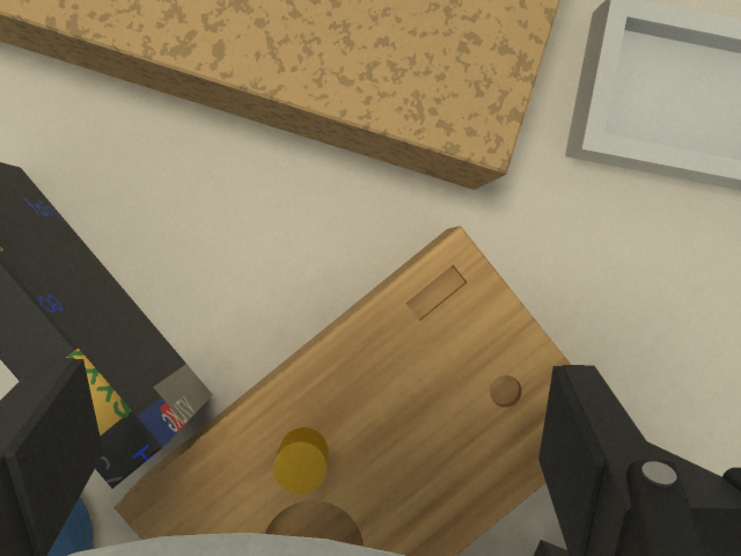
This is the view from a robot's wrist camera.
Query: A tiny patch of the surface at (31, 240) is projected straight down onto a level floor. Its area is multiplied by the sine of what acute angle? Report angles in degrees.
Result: 0°
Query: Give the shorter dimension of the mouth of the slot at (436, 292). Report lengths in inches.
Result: 0.3 inches
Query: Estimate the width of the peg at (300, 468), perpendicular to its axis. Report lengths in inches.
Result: 0.6 inches
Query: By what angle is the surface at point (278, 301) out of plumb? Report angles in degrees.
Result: 90°
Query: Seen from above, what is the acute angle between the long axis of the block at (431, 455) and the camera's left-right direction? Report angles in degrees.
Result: 39°
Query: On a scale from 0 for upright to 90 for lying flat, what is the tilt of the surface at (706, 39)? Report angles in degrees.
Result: 1°
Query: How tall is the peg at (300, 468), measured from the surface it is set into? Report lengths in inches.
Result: 0.6 inches
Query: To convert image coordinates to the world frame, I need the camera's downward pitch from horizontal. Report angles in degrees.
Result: 87°
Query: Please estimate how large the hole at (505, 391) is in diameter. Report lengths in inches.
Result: 0.4 inches
